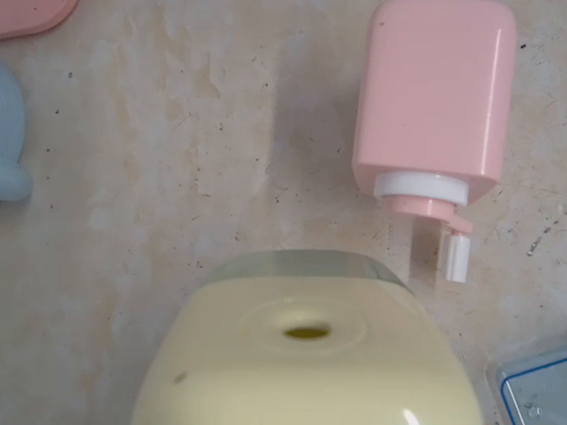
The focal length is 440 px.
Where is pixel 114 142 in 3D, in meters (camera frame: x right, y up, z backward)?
(-0.097, 0.038, -0.259)

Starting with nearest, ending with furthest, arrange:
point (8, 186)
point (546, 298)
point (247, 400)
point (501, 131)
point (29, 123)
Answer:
1. point (247, 400)
2. point (501, 131)
3. point (546, 298)
4. point (8, 186)
5. point (29, 123)

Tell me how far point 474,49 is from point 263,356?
0.426ft

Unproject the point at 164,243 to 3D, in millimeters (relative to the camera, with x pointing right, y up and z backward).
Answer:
(-65, -16, -246)

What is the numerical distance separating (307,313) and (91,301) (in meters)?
0.211

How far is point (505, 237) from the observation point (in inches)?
8.22

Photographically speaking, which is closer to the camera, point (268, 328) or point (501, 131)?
point (268, 328)

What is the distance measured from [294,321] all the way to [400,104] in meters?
0.102

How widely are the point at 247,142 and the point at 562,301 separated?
0.169 m

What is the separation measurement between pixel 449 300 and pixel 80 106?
229 millimetres

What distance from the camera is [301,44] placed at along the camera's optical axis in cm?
24.0

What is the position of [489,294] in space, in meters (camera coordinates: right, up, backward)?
(0.097, -0.036, -0.208)

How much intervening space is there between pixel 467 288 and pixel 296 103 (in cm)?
12.3

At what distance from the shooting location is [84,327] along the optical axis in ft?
0.822

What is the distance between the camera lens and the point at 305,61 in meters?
0.239

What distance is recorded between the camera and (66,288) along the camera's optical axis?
0.255 metres

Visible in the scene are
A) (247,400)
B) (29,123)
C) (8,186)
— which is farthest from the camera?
(29,123)

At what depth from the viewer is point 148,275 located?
24.6 centimetres

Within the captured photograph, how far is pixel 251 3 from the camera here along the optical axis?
0.249 m

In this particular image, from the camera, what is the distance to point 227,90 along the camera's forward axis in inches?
9.72

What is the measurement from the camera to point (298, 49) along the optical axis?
241 millimetres

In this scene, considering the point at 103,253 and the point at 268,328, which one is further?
the point at 103,253

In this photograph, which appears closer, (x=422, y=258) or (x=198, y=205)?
(x=422, y=258)
